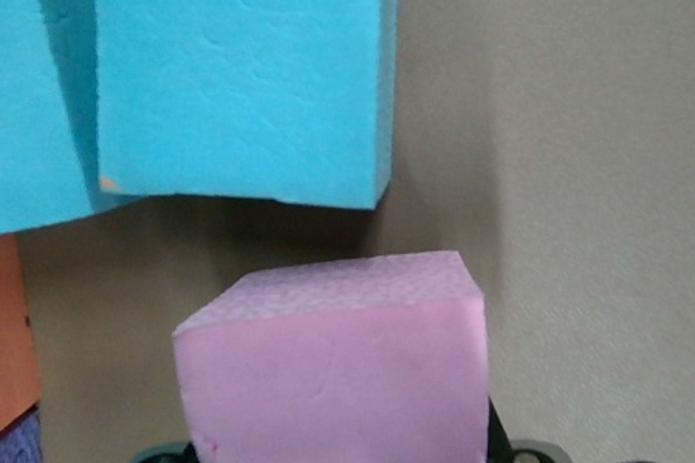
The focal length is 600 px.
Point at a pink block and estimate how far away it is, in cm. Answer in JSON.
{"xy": [335, 377], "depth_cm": 11.4}
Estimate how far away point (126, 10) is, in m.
0.124
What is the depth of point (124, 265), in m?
0.195
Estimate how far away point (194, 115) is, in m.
0.126
